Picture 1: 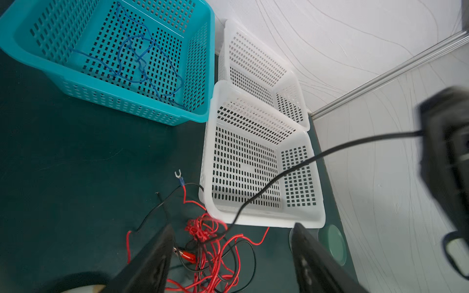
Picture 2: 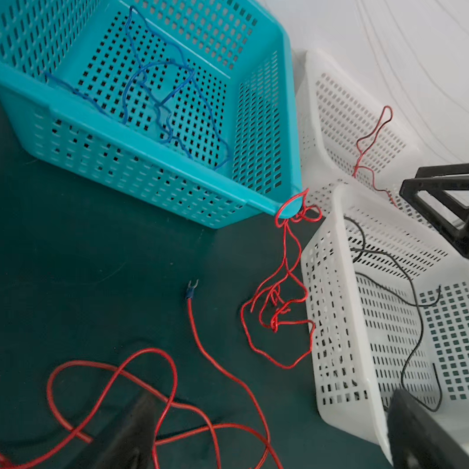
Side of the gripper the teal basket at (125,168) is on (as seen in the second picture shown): left
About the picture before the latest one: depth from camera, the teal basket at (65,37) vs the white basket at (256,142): closer
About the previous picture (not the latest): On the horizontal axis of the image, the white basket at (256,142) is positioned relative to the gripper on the right.
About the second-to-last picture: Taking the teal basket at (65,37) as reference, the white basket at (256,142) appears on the right side in the photo.
